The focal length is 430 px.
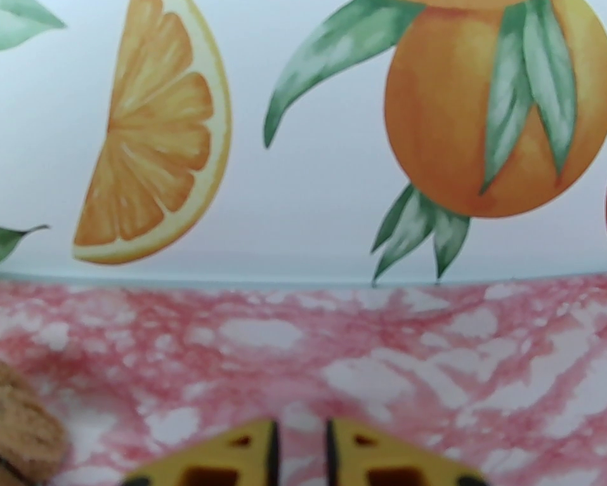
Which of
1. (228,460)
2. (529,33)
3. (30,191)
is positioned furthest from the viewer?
(30,191)

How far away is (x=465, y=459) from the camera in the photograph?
0.31 metres

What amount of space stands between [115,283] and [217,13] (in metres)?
0.35

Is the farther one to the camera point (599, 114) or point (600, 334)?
point (600, 334)

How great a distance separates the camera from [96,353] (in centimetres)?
39.7

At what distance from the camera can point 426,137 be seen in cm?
38.5

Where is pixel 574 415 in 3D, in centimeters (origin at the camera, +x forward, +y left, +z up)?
(32.3, -26.8, -17.4)

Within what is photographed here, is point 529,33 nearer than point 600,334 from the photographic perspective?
Yes

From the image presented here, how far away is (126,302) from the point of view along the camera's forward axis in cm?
45.6

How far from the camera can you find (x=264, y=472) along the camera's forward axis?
0.07 meters

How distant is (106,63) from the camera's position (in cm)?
33.8

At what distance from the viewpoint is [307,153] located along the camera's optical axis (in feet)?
1.31

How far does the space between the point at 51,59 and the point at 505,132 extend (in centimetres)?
46.0

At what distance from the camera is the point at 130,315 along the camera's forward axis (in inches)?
17.36

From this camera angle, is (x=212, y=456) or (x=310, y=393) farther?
(x=310, y=393)

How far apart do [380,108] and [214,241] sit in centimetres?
23.1

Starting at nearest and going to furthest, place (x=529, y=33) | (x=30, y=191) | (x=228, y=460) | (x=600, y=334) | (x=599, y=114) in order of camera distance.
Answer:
(x=228, y=460), (x=529, y=33), (x=599, y=114), (x=600, y=334), (x=30, y=191)

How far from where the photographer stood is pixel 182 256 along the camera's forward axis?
0.48 m

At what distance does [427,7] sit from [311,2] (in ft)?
0.33

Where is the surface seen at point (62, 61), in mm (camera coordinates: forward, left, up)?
(332, 237, 175)

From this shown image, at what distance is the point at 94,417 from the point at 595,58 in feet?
2.00

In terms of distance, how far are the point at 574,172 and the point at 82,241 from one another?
592 mm

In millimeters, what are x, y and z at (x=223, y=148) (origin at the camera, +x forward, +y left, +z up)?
(397, 77, 91)
